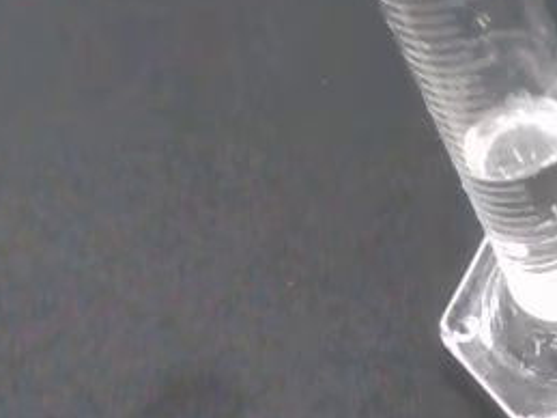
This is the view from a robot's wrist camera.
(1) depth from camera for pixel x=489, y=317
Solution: 28.1 centimetres.
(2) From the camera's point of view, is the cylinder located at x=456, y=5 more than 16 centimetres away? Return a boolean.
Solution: True
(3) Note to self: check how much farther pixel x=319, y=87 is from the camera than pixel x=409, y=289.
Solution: 6.2 centimetres.
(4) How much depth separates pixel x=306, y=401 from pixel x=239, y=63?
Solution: 9.4 centimetres.
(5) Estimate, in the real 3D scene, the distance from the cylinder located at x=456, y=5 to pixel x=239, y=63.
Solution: 18.1 centimetres.
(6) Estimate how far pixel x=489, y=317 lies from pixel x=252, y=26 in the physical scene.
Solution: 15.1 centimetres.
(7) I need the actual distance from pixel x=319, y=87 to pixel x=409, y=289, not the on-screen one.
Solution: 8.4 centimetres.
